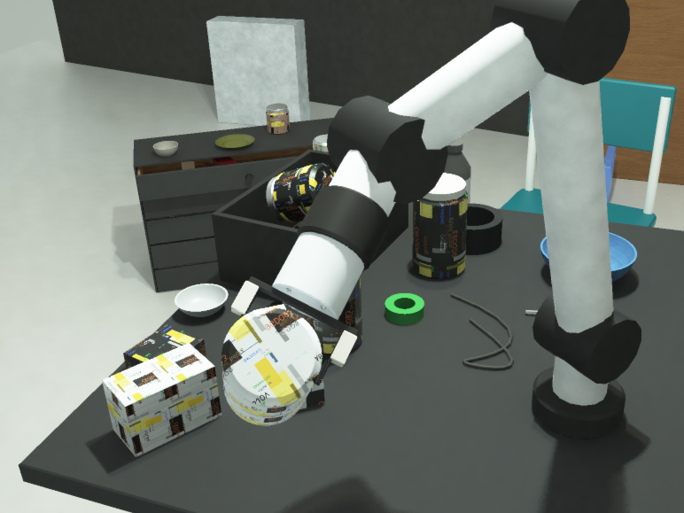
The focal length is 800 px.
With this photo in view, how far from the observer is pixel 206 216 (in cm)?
294.0

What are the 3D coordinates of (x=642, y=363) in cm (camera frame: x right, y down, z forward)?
(40.1, 14.3, 106.9)

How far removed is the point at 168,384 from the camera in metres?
0.944

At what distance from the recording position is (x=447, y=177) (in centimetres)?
125.9

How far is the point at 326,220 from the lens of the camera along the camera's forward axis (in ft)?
2.349

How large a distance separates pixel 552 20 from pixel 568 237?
23.7 centimetres

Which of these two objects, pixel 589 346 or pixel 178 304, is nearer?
pixel 589 346

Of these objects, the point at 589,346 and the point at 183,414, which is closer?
the point at 589,346

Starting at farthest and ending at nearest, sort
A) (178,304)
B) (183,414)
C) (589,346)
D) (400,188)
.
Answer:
(178,304), (183,414), (589,346), (400,188)

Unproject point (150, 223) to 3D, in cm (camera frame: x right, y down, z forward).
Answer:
(-69.3, -11.9, 290.4)

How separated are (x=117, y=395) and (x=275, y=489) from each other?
21.4cm

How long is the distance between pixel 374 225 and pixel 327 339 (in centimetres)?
40.0

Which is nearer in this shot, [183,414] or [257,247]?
[183,414]

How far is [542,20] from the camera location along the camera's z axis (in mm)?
684

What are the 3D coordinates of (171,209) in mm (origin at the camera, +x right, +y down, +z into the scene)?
(-615, -169, 2897)

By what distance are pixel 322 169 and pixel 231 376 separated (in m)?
0.693

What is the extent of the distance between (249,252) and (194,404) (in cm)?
33.4

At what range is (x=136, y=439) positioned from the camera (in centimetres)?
93.8

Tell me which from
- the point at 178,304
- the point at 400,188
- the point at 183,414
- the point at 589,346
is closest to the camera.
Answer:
the point at 400,188

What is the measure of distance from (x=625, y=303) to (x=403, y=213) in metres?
0.411

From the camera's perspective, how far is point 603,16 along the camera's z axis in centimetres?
68.3

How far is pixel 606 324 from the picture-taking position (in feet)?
2.892

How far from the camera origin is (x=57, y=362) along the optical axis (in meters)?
2.675
